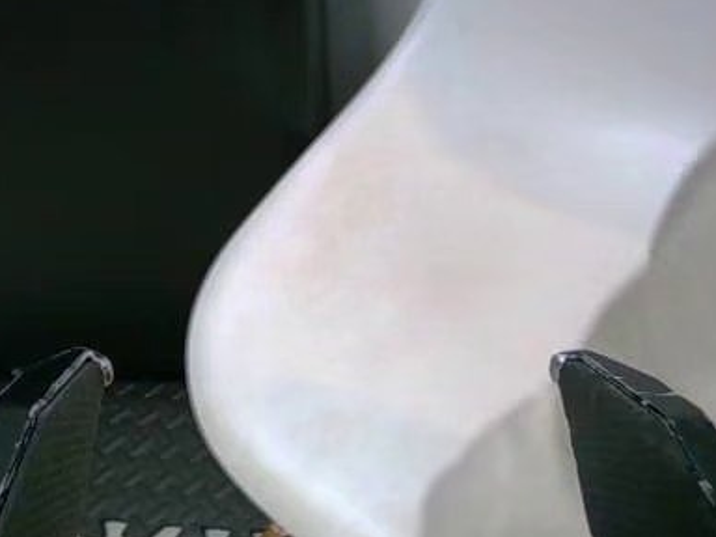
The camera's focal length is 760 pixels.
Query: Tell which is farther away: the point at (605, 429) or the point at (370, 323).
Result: The point at (370, 323) is farther.
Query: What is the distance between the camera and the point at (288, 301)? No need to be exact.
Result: Depth: 46 centimeters.
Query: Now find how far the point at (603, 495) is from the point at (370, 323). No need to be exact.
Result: Straight line: 36 centimeters.
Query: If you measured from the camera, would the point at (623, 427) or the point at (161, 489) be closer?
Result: The point at (623, 427) is in front.
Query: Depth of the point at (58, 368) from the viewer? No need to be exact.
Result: It's about 9 centimeters away.
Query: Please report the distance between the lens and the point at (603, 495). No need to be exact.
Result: 10 centimeters or so.
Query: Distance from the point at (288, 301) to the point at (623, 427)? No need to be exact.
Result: That's roughly 37 centimeters.
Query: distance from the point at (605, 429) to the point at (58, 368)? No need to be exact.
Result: Roughly 7 centimeters.
